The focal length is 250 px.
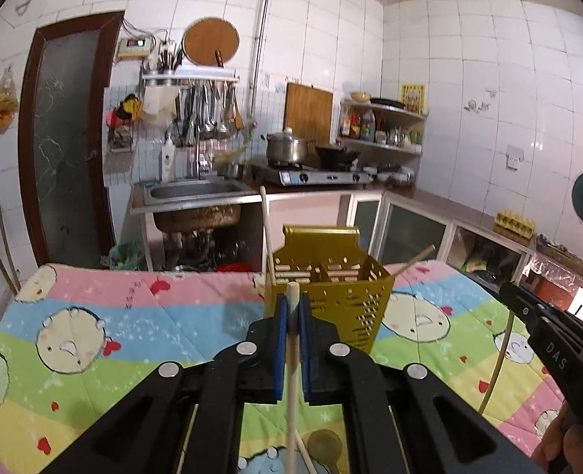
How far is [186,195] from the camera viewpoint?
1.06m

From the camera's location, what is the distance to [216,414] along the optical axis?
44 mm

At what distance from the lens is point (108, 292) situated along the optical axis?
1.180ft

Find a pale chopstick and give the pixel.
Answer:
(292, 386)

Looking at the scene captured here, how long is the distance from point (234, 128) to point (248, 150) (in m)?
0.18

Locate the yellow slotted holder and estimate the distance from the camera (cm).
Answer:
(333, 294), 26.9 cm

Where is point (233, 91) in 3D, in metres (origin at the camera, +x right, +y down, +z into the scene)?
(-0.360, -0.902, 1.325)

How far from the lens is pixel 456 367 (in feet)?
0.91

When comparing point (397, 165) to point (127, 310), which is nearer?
point (127, 310)

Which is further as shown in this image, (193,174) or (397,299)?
(193,174)

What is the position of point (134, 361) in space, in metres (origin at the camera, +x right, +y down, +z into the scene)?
(-0.207, 0.163, 0.251)

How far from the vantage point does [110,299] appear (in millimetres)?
346

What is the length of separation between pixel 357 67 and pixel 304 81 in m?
0.64

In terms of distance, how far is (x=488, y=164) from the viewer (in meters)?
1.38

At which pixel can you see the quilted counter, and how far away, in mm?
(131, 318), 320 mm

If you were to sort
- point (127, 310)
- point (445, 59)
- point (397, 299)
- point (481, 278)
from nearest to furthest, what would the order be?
point (127, 310), point (397, 299), point (481, 278), point (445, 59)

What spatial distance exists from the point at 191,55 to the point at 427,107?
72.82 inches

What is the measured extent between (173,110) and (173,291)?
1155 millimetres

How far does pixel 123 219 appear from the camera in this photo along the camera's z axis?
4.200 feet

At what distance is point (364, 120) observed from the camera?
6.078 feet
